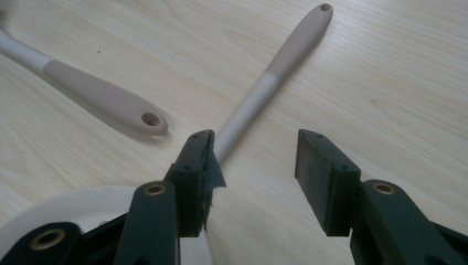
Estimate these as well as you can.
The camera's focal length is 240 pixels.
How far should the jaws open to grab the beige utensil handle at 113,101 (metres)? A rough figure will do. 0.02
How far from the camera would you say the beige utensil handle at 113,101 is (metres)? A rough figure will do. 0.17
